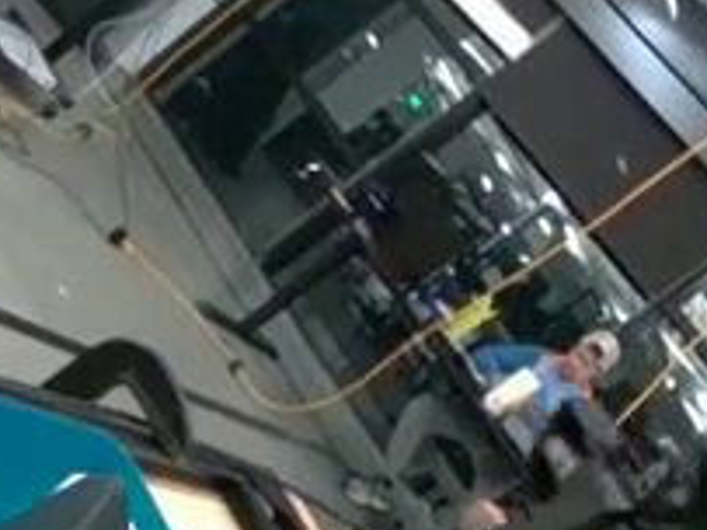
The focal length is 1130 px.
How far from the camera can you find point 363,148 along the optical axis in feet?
13.948

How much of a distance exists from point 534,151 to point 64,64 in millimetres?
1708

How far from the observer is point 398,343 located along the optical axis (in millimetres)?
3880

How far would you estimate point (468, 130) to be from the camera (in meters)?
4.168

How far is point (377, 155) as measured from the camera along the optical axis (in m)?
4.196

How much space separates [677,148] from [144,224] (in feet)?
6.357

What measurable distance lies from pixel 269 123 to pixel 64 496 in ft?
14.369

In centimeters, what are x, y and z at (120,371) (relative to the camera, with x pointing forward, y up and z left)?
(74.9, -7.2, 15.7)

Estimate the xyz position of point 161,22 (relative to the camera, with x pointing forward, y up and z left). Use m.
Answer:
(3.951, 0.837, 0.669)

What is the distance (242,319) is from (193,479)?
10.856ft

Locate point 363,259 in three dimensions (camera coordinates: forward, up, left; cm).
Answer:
(396.6, 1.4, -3.2)

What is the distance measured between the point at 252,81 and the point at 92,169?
2.653 ft

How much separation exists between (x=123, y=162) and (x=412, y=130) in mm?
1109

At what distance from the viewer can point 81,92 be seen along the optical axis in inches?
155.91

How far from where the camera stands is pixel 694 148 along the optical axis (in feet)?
13.502

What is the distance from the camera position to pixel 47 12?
153.82 inches

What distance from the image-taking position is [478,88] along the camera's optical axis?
4223 mm

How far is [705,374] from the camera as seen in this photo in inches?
152.93
